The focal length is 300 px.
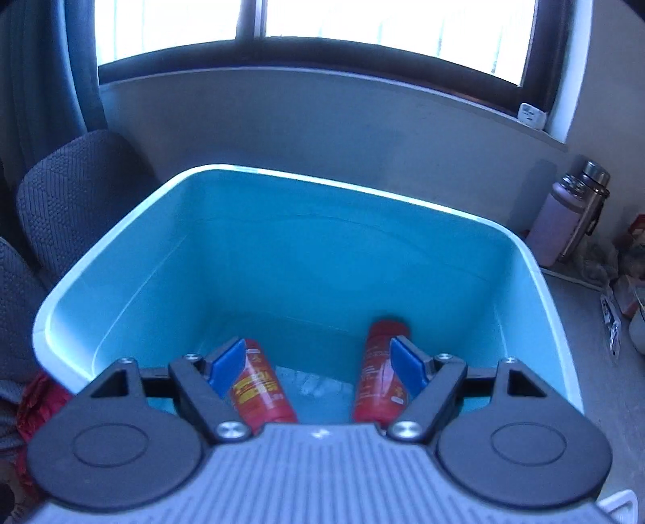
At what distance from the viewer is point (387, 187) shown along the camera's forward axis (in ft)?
2.05

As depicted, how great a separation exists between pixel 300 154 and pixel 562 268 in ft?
2.11

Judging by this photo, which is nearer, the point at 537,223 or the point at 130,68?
the point at 537,223

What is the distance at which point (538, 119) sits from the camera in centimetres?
43.7

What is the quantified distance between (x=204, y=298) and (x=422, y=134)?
499 mm

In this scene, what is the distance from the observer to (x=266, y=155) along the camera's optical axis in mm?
643

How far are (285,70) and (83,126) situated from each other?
0.58 meters

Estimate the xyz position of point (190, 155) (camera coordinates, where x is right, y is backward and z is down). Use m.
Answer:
(-0.336, -0.683, -0.296)

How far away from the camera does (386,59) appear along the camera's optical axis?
554mm

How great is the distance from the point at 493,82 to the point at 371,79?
32.1 cm

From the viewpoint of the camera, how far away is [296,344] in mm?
326

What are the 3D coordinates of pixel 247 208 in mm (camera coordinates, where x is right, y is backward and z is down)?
(-69, -274, -57)

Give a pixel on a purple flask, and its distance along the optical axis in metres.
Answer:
(565, 218), 0.418 metres

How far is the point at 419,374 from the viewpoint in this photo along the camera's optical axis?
0.10 m

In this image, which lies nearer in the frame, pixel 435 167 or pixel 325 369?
pixel 325 369

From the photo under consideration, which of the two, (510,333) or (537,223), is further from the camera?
(537,223)

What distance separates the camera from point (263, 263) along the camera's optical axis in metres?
0.31

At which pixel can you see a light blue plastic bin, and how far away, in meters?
(556, 322), 0.151 meters

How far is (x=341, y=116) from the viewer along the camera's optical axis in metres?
0.55
